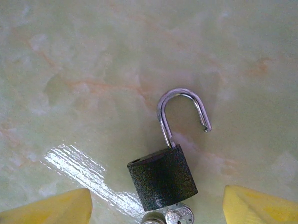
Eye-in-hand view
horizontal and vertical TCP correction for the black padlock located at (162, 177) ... 0.3 centimeters right, 0.2 centimeters up
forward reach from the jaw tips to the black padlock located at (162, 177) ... 1.2 centimeters
